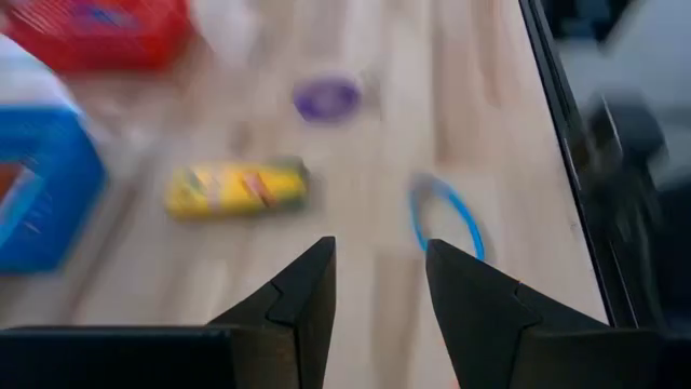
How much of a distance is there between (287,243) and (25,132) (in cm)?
21.4

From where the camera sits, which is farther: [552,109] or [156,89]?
[156,89]

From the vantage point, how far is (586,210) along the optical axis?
9.05 inches

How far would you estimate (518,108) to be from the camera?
289mm

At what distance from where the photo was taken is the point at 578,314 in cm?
6.2

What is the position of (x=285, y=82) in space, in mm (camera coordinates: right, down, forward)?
(-58, -107, 325)

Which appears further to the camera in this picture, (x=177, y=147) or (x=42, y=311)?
(x=177, y=147)

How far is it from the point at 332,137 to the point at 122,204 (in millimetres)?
168

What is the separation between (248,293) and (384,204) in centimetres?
10.8

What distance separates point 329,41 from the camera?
355 millimetres

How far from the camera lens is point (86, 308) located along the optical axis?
0.722 feet

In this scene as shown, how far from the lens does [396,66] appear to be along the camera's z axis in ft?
1.073

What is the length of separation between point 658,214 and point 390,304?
0.506 ft

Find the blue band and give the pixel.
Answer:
(445,217)

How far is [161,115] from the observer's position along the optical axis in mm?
313

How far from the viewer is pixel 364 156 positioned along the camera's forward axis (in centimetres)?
27.1

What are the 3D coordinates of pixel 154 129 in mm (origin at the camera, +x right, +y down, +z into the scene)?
(-168, -60, 303)

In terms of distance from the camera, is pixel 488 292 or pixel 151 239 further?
pixel 151 239
